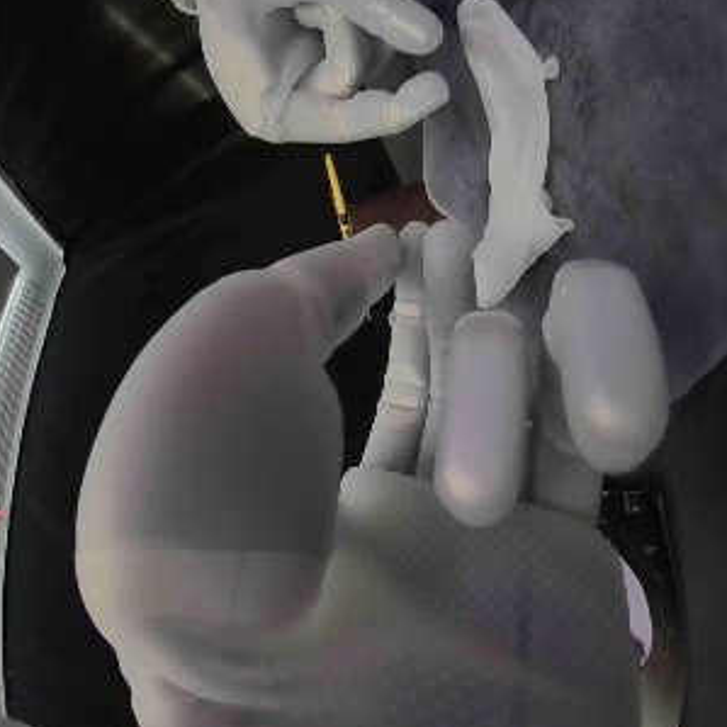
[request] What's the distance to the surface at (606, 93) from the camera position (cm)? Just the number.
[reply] 9.4
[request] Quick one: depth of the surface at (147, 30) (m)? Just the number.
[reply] 0.653
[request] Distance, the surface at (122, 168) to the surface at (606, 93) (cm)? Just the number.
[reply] 146.4
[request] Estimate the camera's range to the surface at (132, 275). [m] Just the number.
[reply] 1.014
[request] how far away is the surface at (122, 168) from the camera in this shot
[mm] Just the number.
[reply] 985
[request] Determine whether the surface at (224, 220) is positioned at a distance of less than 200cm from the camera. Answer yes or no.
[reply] yes
